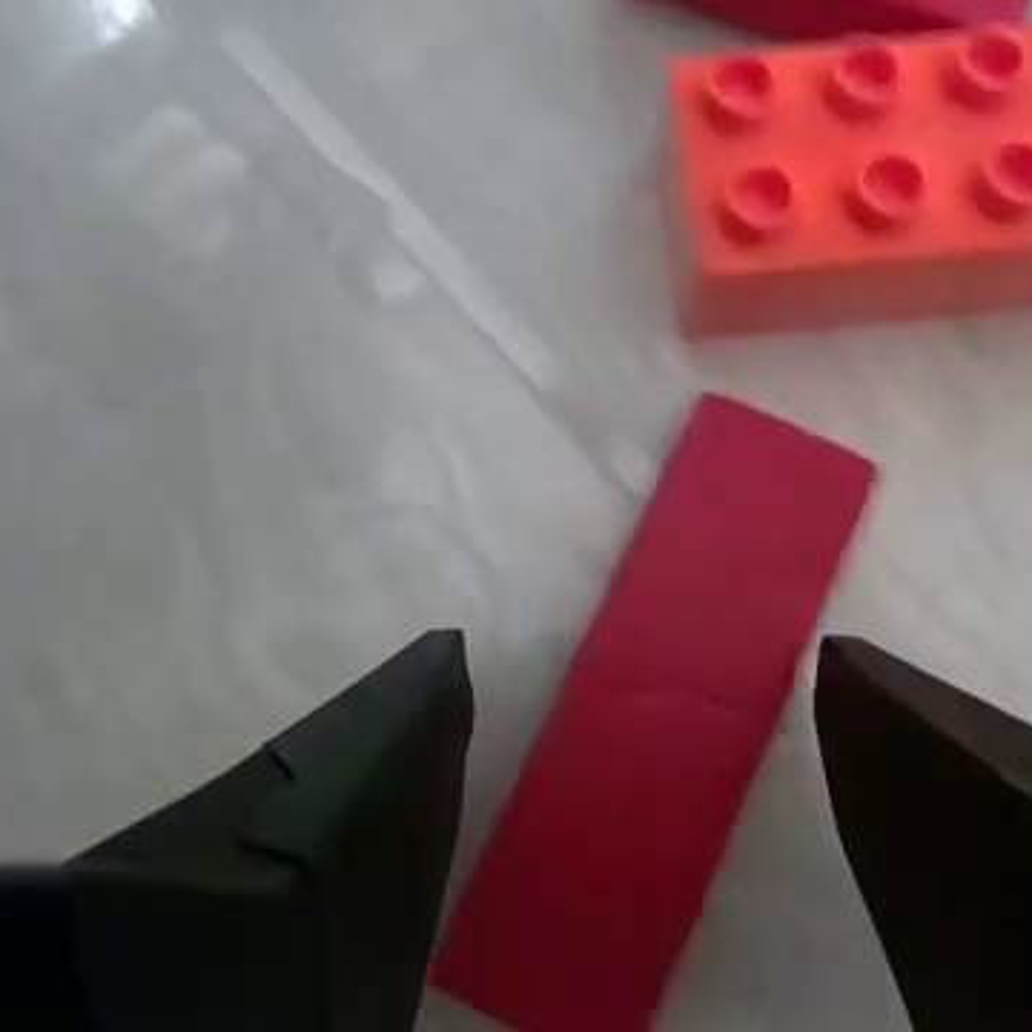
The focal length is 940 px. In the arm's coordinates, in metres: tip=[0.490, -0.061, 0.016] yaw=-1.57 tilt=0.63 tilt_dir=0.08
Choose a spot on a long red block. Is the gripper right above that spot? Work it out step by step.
Long red block: at (657, 712)
Where the gripper would land: (656, 676)
Error right in the picture ~ 0.000 m
Error up in the picture ~ -0.004 m
Picture right, in the arm's axes = (cos(yaw), sin(yaw)) = (cos(-1.57), sin(-1.57)) = (0.001, -1.000)
Picture up, in the arm's axes = (-sin(yaw), cos(yaw)) = (1.000, 0.001)
Move = error right * picture right + error up * picture up = 0.000 * (0.001, -1.000) + (-0.004) * (1.000, 0.001) = (-0.004, 0.000) m
New position = tip + move = (0.490, -0.061) + (-0.004, 0.000) = (0.486, -0.061) m
Distance to move = sqrt((-0.004)**2 + 0.000**2) = 0.004 m
Lined up (within 0.02 m)? 0.004 < 0.02, so yes
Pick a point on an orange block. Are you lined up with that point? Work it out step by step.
Orange block: at (935, 187)
Where the gripper would land: (656, 676)
Error right in the picture ~ 0.037 m
Error up in the picture ~ 0.060 m
Picture right, in the arm's axes = (cos(yaw), sin(yaw)) = (cos(-1.57), sin(-1.57)) = (0.001, -1.000)
Picture up, in the arm's axes = (-sin(yaw), cos(yaw)) = (1.000, 0.001)
Move = error right * picture right + error up * picture up = 0.037 * (0.001, -1.000) + 0.060 * (1.000, 0.001) = (0.060, -0.037) m
New position = tip + move = (0.490, -0.061) + (0.060, -0.037) = (0.550, -0.098) m
Distance to move = sqrt(0.060**2 + (-0.037)**2) = 0.070 m
Lined up (within 0.02 m)? 0.070 >= 0.02, so no
